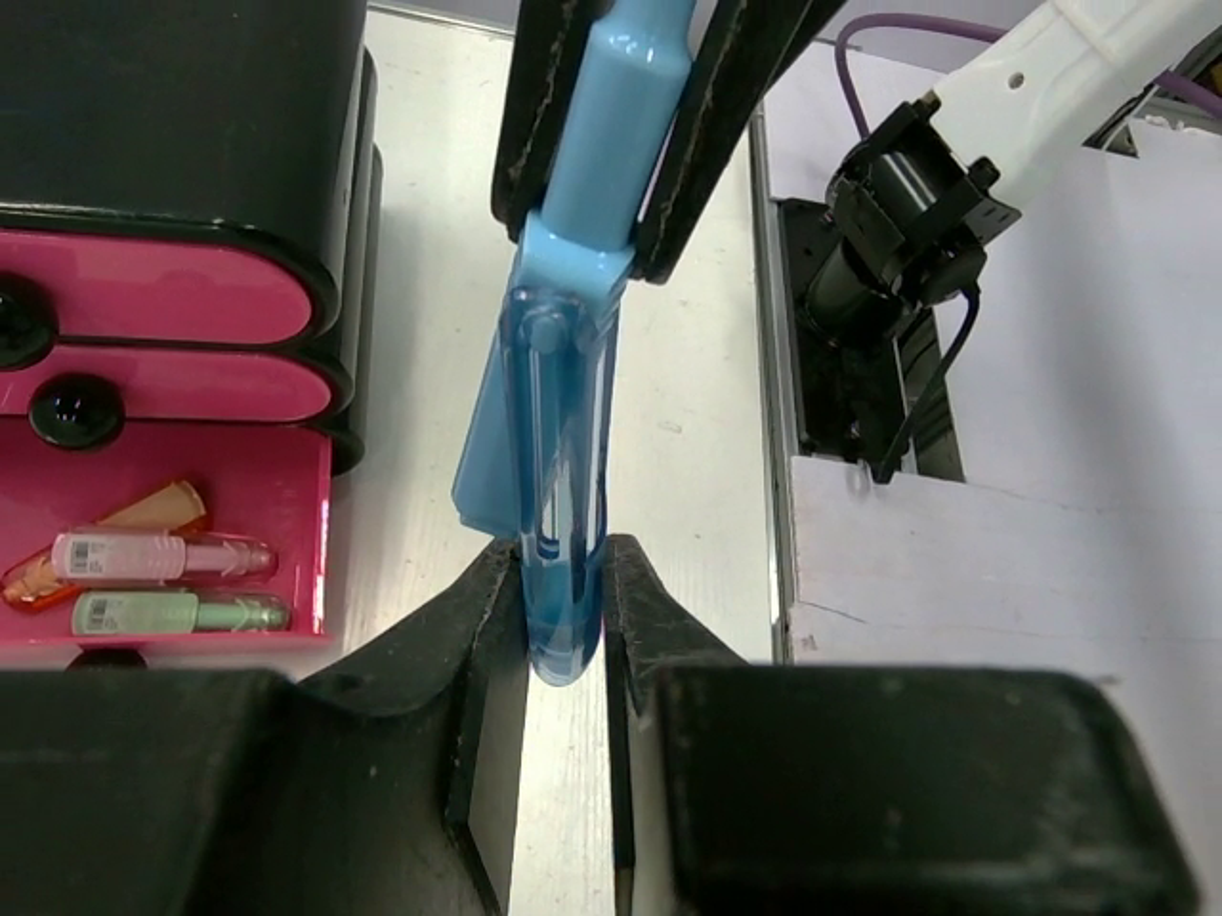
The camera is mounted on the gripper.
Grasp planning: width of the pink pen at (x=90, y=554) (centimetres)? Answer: The span of the pink pen at (x=90, y=554) from edge to edge is 2.1 cm.
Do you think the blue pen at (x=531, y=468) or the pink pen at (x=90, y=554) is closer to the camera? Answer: From the camera's viewpoint, the closer of the blue pen at (x=531, y=468) and the pink pen at (x=90, y=554) is the blue pen.
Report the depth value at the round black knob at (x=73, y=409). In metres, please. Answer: In camera coordinates, the round black knob at (x=73, y=409) has a depth of 0.271 m.
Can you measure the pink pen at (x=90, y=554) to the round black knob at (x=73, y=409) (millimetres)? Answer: The actual distance between the pink pen at (x=90, y=554) and the round black knob at (x=73, y=409) is close to 73 mm.
